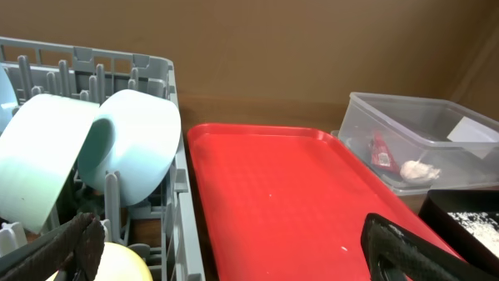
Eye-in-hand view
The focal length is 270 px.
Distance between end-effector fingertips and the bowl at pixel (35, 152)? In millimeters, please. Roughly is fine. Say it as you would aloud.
One hundred sixty-six millimetres.
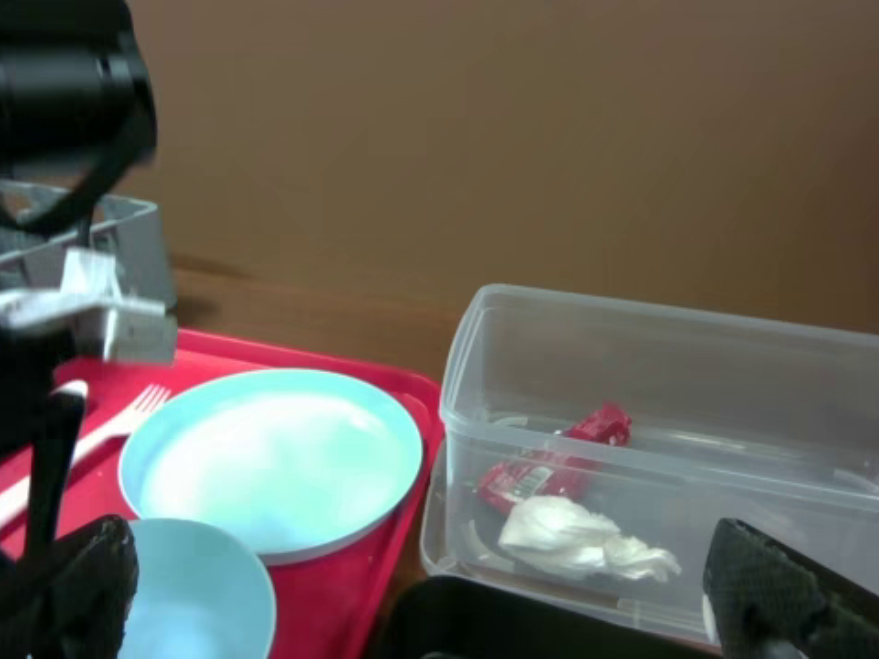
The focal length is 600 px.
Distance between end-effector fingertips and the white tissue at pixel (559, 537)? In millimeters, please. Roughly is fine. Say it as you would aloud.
Two hundred twenty-three millimetres.
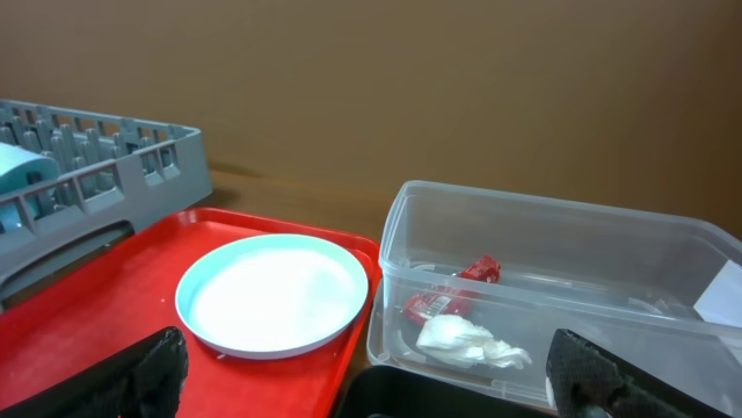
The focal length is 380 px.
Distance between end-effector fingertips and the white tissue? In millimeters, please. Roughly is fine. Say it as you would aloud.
Two hundred twenty-four millimetres.
